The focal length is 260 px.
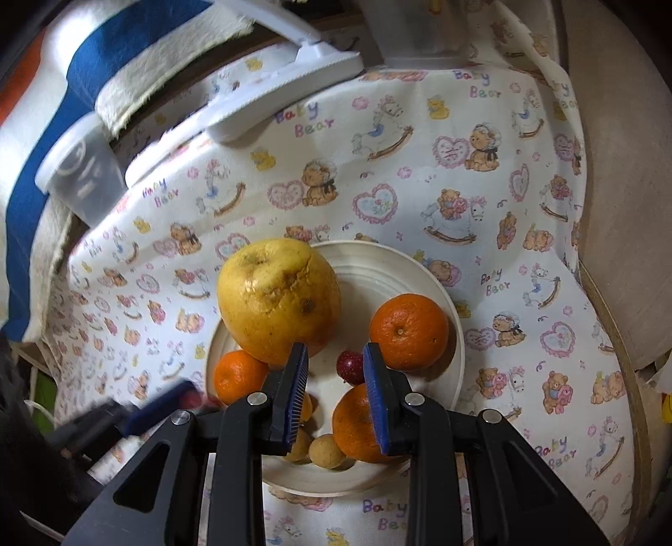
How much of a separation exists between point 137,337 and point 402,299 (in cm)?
34.9

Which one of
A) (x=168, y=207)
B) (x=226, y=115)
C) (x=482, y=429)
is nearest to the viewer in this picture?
(x=482, y=429)

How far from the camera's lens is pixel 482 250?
184 mm

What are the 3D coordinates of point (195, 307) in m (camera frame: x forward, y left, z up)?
(0.260, 0.159, -0.028)

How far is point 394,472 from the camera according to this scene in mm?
111

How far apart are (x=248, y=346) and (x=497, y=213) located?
0.207m

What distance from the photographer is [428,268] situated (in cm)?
21.0

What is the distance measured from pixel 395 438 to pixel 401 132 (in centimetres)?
18.2

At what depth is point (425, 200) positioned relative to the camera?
7.25 inches

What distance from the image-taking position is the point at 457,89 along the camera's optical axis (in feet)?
0.423

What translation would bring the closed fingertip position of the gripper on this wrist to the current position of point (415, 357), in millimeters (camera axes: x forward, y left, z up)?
(9, -44, -6)

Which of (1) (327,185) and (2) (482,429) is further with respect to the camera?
(1) (327,185)

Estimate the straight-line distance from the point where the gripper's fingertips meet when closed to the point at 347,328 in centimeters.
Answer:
6.6

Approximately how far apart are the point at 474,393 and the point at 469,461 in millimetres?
107

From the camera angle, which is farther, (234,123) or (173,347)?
(173,347)

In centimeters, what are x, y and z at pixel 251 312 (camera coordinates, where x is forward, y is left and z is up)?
(14.2, 4.8, -1.7)

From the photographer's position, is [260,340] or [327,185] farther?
[327,185]

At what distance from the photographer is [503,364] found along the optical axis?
15.6 cm

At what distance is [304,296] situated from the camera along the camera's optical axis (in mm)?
148

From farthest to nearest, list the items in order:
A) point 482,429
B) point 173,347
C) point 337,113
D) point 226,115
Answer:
point 173,347 → point 337,113 → point 226,115 → point 482,429

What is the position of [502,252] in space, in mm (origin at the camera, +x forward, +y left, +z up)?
(189, -143, 26)

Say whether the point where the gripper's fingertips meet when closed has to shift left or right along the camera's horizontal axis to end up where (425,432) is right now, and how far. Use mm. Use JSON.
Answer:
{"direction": "right", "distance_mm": 25}

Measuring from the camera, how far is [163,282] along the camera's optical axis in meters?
0.243

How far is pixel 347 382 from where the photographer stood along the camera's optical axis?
173mm

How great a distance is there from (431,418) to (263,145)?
183 millimetres

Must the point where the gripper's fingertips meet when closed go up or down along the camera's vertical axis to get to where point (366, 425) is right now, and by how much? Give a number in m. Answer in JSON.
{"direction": "down", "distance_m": 0.036}

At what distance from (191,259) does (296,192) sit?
0.412ft
